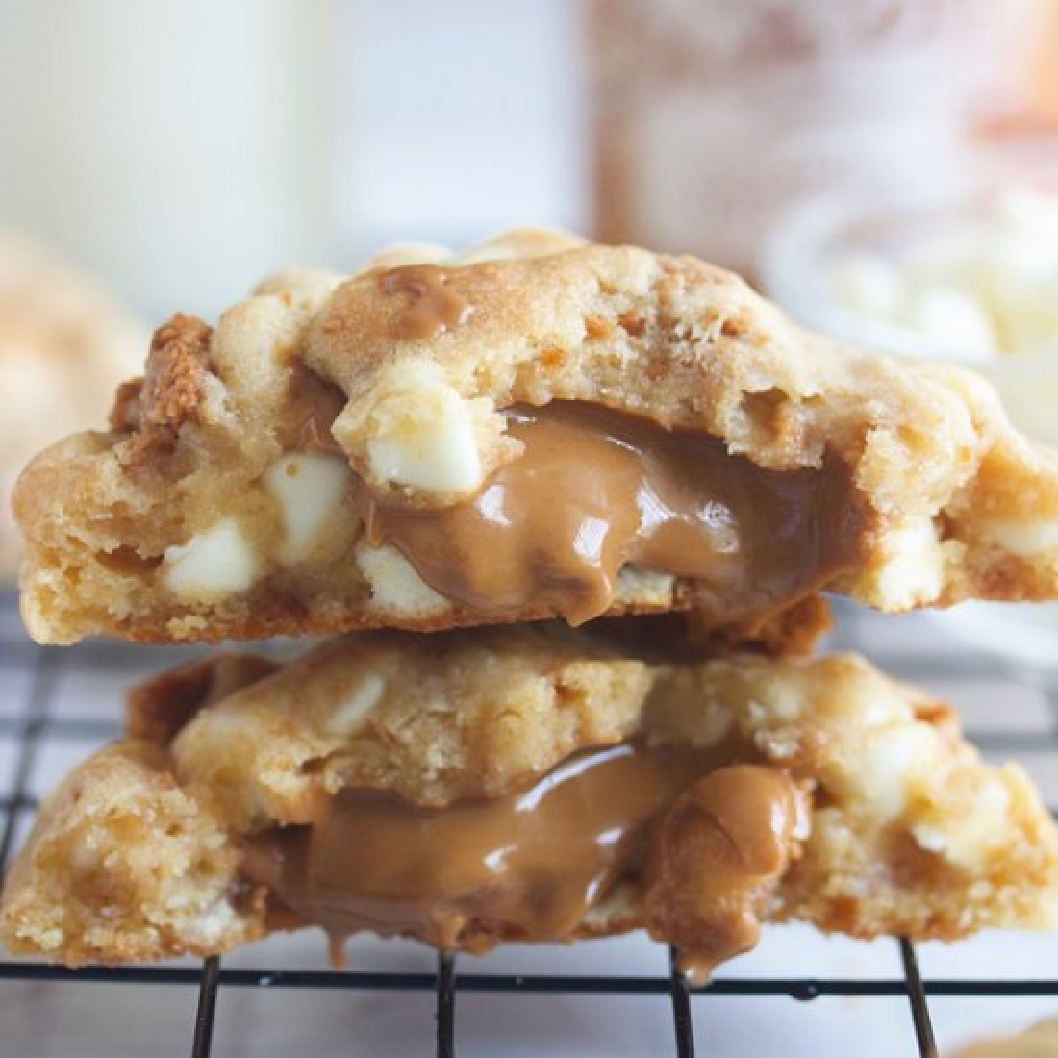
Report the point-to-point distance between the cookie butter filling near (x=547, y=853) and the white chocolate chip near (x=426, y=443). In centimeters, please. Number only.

4.3

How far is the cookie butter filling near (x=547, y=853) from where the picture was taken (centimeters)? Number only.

25.7

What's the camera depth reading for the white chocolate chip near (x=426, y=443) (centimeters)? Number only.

23.5

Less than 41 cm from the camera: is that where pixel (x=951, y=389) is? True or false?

true

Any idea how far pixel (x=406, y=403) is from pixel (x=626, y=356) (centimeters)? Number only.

2.2

